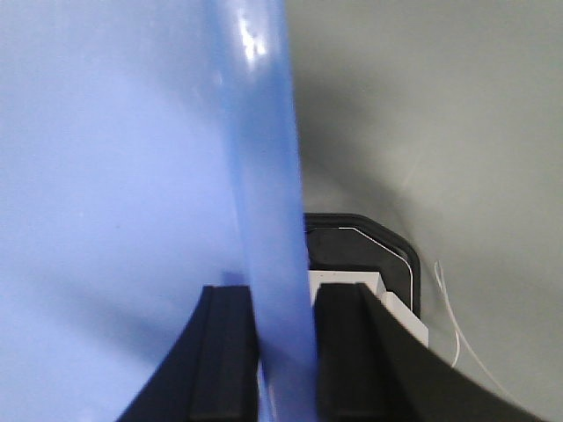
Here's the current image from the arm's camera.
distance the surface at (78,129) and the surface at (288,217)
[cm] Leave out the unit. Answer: 6.9
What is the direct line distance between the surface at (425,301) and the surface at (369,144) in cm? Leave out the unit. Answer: 40.6
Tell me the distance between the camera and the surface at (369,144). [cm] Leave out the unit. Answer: 97.5
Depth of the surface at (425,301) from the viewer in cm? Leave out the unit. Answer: 103.7
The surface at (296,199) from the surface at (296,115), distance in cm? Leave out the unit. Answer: 107.8
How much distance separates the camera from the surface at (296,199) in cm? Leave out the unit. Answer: 9.0
